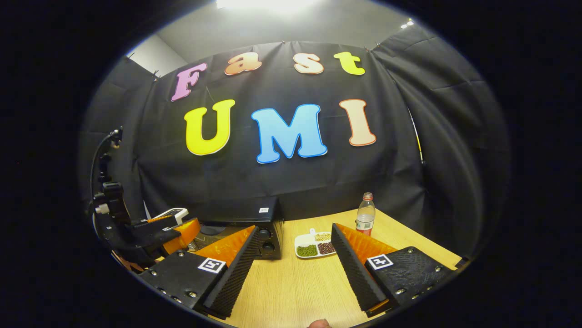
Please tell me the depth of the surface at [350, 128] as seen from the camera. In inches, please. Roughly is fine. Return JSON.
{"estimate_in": 29}
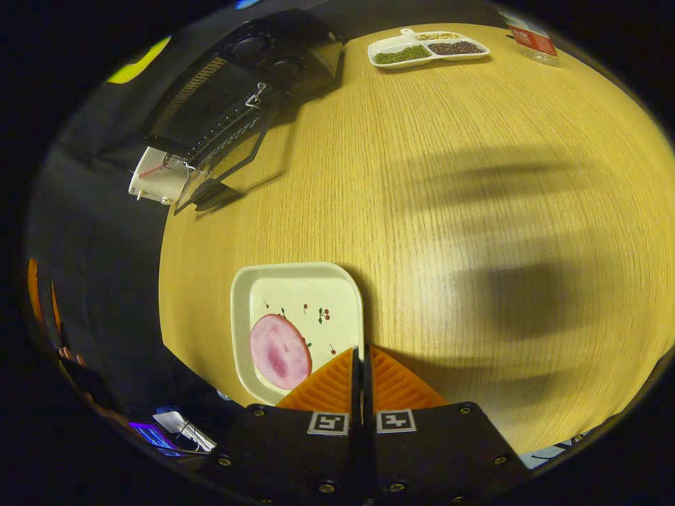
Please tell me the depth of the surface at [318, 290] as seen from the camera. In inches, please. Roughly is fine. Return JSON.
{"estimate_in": 7}
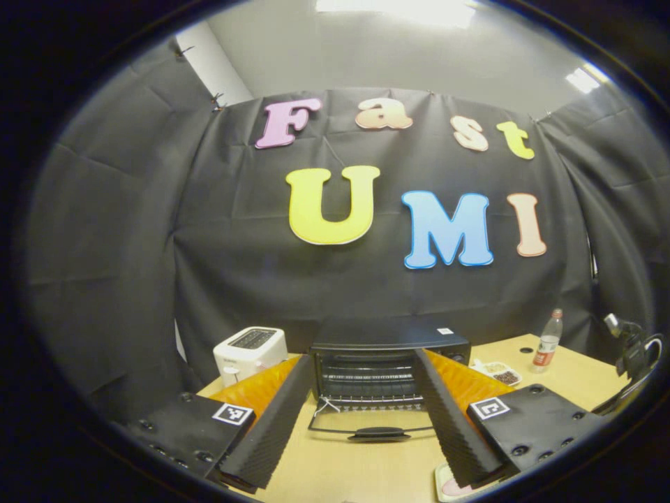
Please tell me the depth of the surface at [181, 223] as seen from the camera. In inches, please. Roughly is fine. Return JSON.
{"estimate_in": 32}
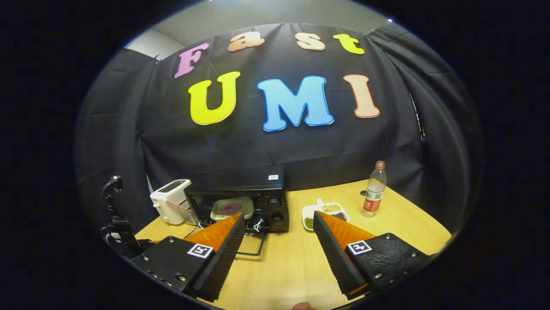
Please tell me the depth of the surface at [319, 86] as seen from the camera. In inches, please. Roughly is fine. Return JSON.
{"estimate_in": 24}
